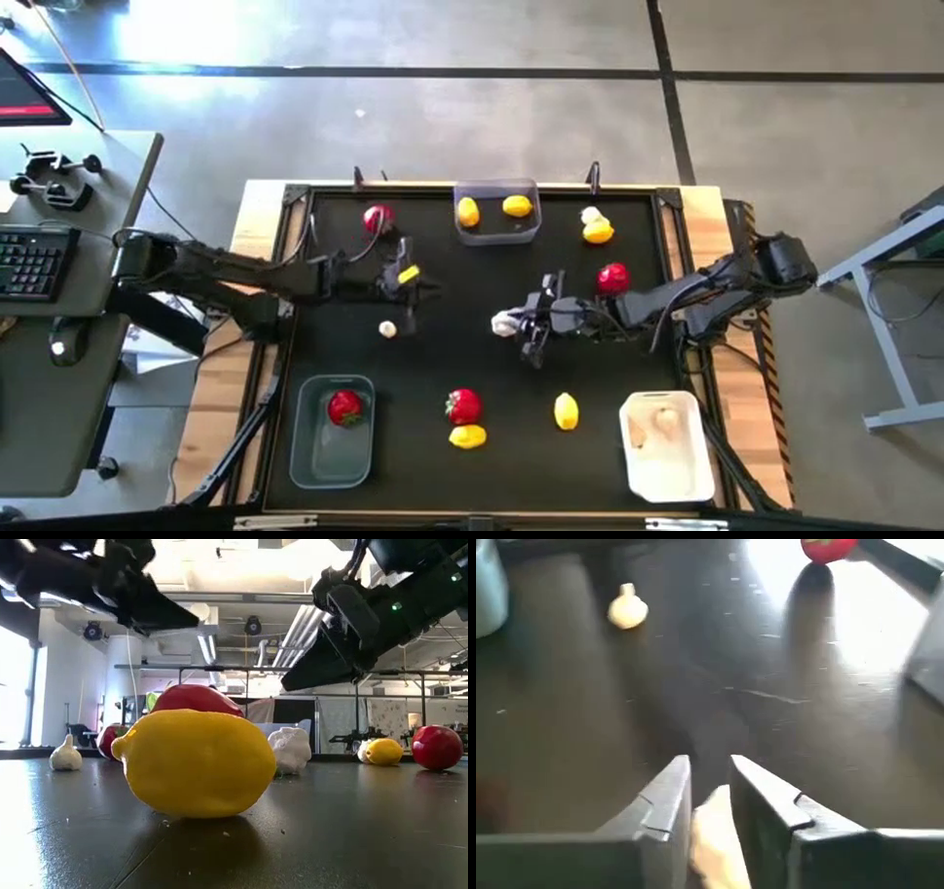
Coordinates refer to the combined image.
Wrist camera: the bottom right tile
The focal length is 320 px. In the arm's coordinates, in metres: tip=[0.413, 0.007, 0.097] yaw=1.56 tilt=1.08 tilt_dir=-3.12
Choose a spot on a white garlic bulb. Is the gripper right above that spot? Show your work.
White garlic bulb: pixel (713, 840)
Where the gripper would land: (712, 831)
Offset right in the picture ~ 0.000 m
Offset up in the picture ~ -0.005 m
Picture right, in the arm's axes = (cos(yaw), sin(yaw)) = (cos(1.56), sin(1.56)) = (0.011, 1.000)
Picture up, in the arm's axes = (-sin(yaw), cos(yaw)) = (-1.000, 0.011)
Move = offset right * picture right + offset up * picture up = 0.000 * (0.011, 1.000) + (-0.005) * (-1.000, 0.011) = (0.005, 0.000) m
Goal = tip + move = (0.413, 0.007) + (0.005, 0.000) = (0.418, 0.007) m
Distance to move = sqrt(0.005**2 + 0.000**2) = 0.005 m
Lined up (within 0.02 m)? 0.005 < 0.02, so yes
